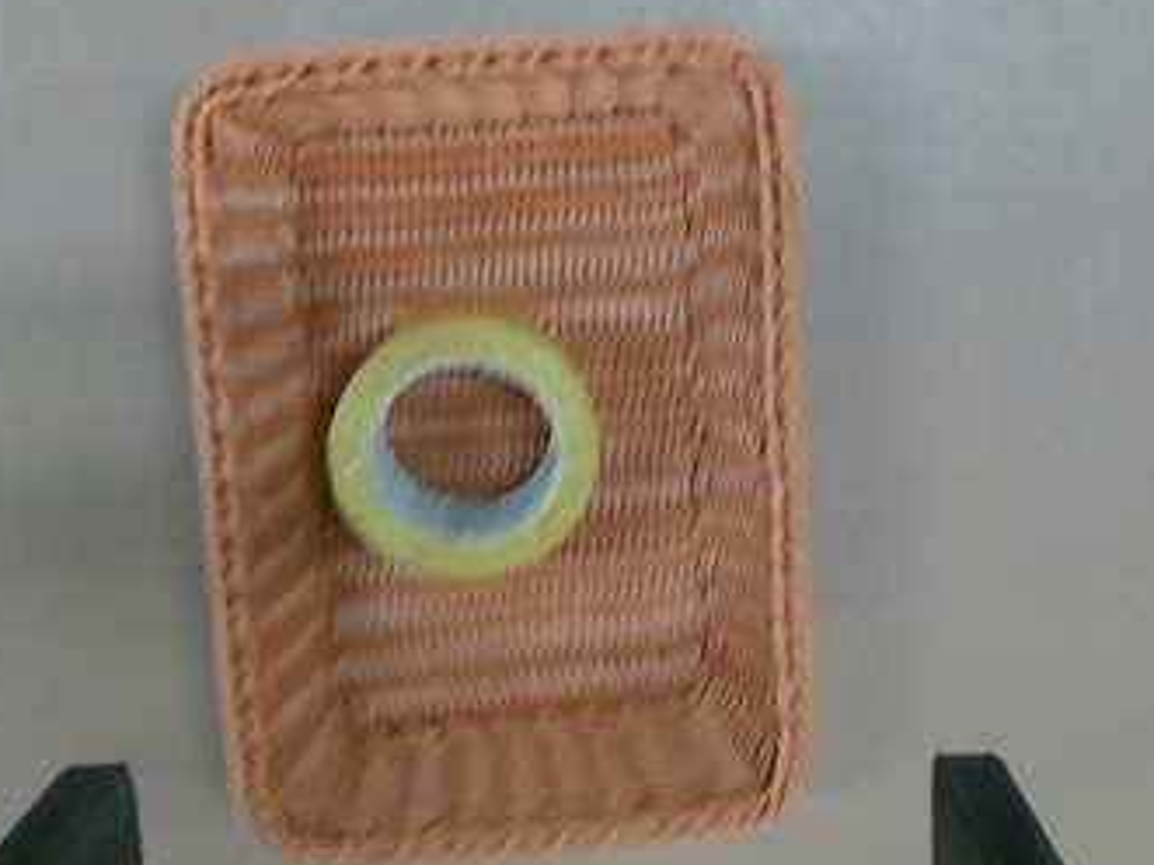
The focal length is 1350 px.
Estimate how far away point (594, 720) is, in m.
0.621
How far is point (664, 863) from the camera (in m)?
0.638
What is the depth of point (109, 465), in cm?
60.3
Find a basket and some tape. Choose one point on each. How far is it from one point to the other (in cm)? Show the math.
Basket: at (705, 322), depth ≈ 58.9 cm
Tape: at (360, 486), depth ≈ 57.4 cm
Gap in the image plane ≈ 16.3 cm
Depth gap = 58.9 - 57.4 = 1.5 cm
Total distance = sqrt(gap in the image plane^2 + depth gap^2) = sqrt(16.3^2 + 1.5^2) = 16.4 cm
